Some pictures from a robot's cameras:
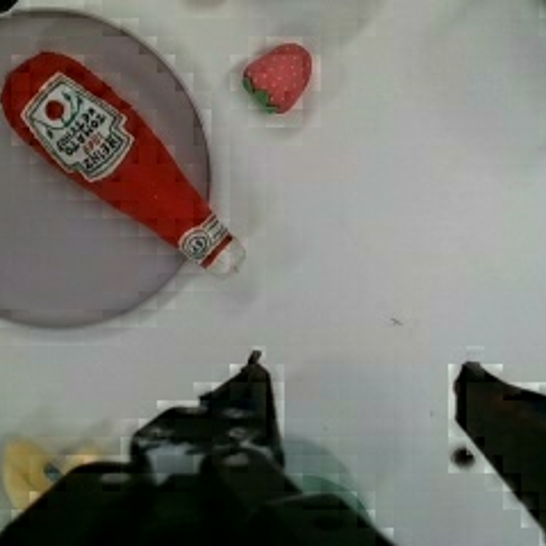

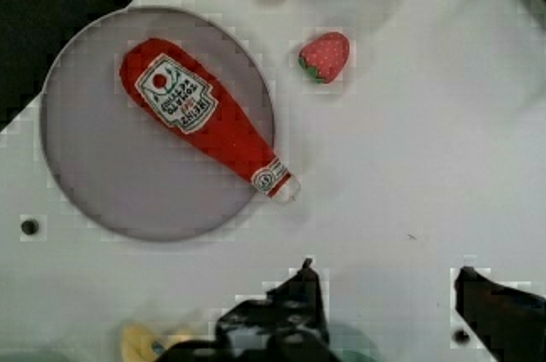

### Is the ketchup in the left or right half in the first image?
Left

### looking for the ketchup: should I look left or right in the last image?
Left

